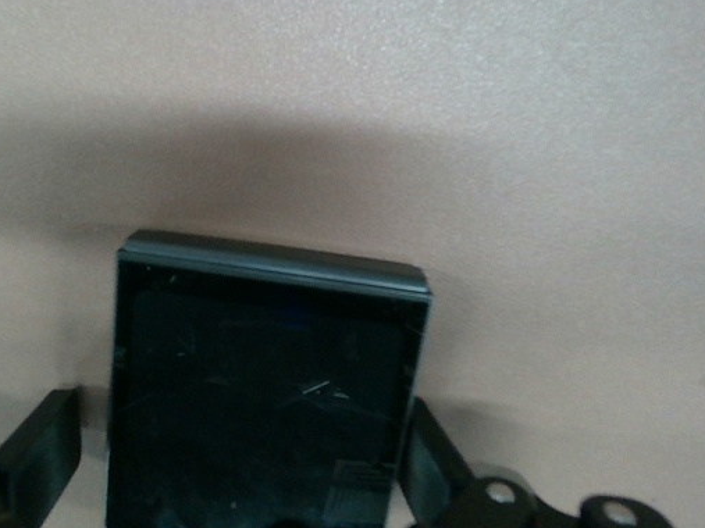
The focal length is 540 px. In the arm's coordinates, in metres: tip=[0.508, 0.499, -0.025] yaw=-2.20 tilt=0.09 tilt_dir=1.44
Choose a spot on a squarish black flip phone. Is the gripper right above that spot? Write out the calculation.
Squarish black flip phone: at (262, 391)
Going straight down, the gripper lands at: (242, 404)
Error right in the image ≈ 0.010 m
Error up in the image ≈ 0.022 m
Image right, in the arm's axes = (cos(yaw), sin(yaw)) = (cos(-2.20), sin(-2.20)) = (-0.589, -0.808)
Image up, in the arm's axes = (-sin(yaw), cos(yaw)) = (0.808, -0.589)
Move = error right × image right + error up × image up = 0.010 × (-0.589, -0.808) + 0.022 × (0.808, -0.589) = (0.012, -0.021) m
New position = tip + move = (0.508, 0.499) + (0.012, -0.021) = (0.520, 0.478) m
Distance to move = √(0.012² + (-0.021)²) = 0.024 m
Lined up (within 0.02 m)? 0.024 ≥ 0.02, so no
